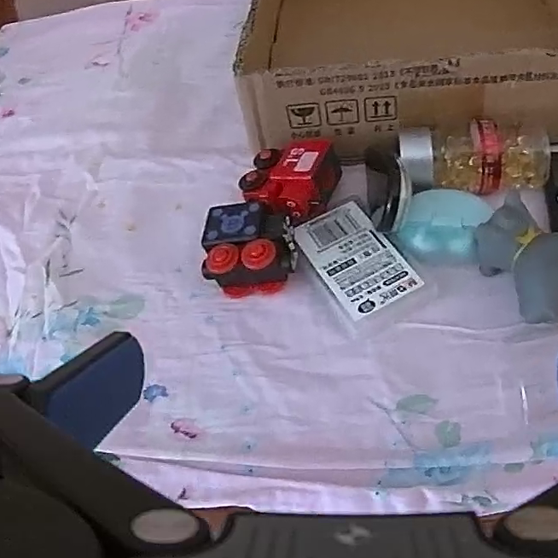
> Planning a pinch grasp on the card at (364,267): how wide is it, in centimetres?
4.6 cm.
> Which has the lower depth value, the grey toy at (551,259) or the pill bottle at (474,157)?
The grey toy.
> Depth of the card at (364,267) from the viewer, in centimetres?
35.0 cm.
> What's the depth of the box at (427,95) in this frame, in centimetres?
38.7 cm.
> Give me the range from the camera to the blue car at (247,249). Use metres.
0.340 m.
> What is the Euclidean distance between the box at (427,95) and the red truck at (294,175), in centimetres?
9.5 cm.
